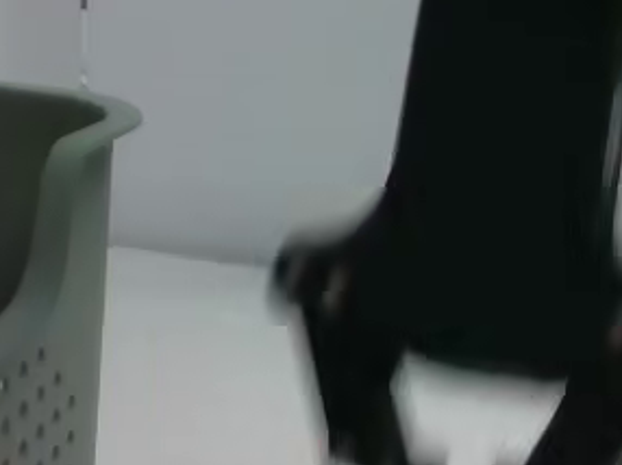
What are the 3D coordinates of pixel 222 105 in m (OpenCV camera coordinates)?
(-0.058, -0.085, 0.875)

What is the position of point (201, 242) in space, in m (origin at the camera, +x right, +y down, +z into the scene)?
(-0.075, 0.007, 0.904)

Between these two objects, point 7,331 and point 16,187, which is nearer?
point 7,331

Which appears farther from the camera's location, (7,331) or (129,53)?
(129,53)

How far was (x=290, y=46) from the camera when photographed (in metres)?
0.854

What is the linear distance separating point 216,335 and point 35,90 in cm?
37.3

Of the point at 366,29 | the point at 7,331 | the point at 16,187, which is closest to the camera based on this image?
the point at 7,331

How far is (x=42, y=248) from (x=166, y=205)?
592mm

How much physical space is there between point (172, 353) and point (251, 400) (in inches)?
2.88

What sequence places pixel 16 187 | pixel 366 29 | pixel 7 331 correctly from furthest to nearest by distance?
pixel 366 29 > pixel 16 187 > pixel 7 331

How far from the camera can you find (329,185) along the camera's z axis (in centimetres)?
87.5

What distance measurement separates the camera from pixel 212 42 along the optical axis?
2.836 ft

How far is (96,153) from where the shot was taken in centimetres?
32.7

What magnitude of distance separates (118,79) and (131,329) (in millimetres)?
211

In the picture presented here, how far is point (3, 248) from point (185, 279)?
440 millimetres

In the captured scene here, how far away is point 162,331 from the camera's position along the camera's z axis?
0.747 metres

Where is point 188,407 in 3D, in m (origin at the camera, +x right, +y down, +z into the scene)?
(-0.060, 0.085, 0.650)

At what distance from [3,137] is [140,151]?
50.3 cm

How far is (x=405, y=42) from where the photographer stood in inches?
32.99

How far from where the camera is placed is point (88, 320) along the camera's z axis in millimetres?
359

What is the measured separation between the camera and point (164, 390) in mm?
669

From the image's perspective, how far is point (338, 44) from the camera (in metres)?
0.848
